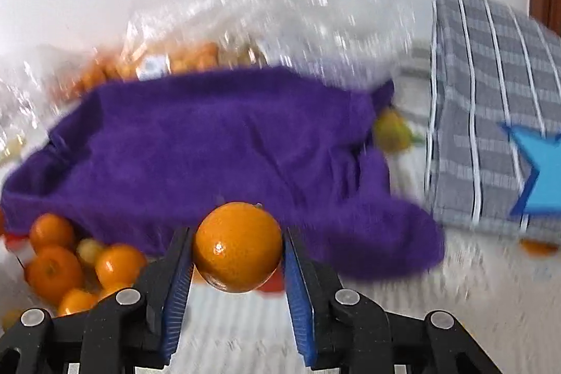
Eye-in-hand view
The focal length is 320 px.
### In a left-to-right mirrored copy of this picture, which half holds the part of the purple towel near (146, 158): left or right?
right

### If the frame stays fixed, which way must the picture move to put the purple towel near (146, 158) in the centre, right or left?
right

